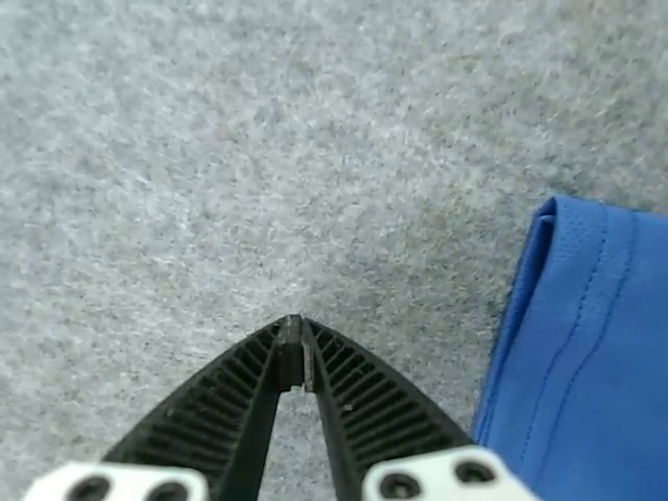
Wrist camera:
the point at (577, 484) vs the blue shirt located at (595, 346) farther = The point at (577, 484)
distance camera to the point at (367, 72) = 0.117 m
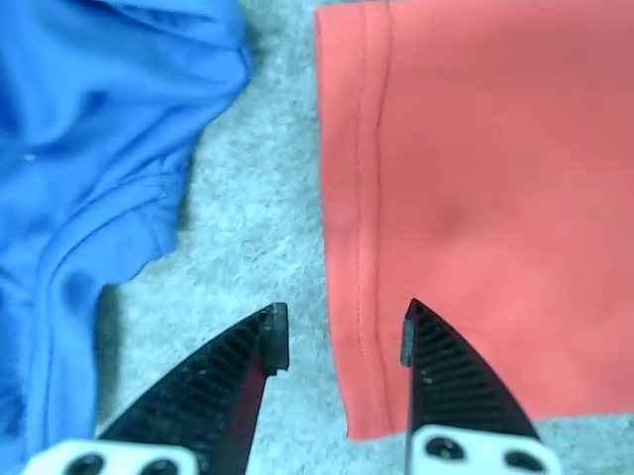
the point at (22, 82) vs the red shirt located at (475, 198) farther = The red shirt located at (475, 198)
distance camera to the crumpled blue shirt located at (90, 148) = 0.128 m
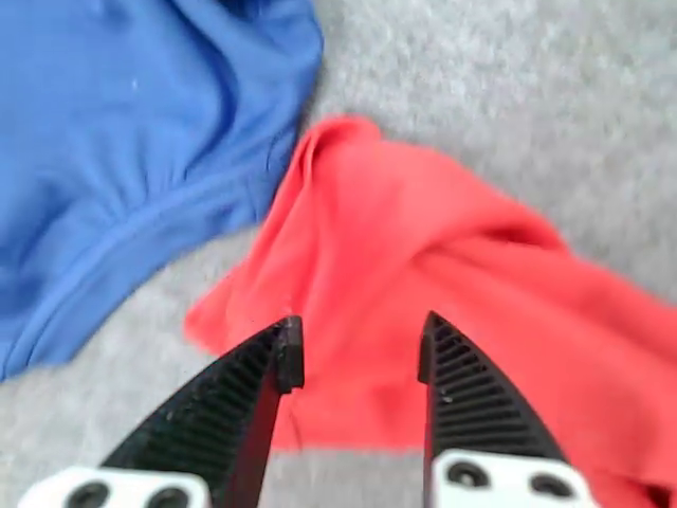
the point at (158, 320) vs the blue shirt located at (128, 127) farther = The point at (158, 320)
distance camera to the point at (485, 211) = 0.159 m
